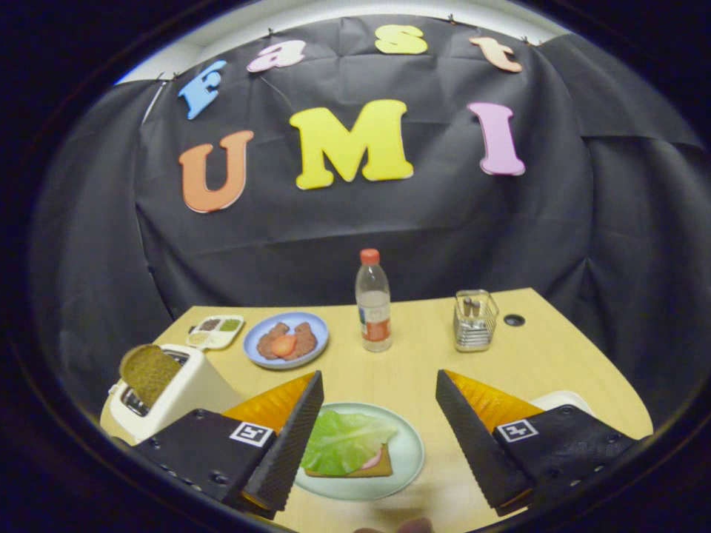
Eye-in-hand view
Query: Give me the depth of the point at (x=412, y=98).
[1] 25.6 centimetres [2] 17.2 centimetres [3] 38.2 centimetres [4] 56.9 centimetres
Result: 4
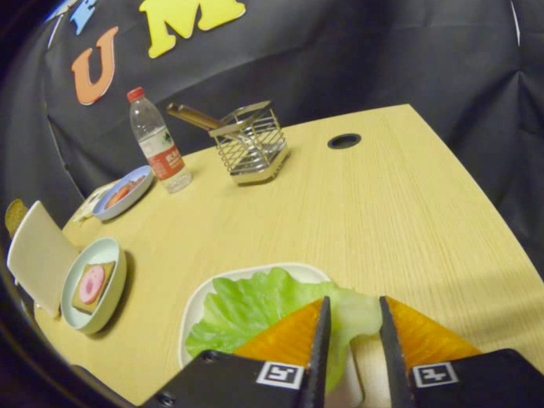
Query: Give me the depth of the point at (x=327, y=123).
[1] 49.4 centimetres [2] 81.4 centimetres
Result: 1
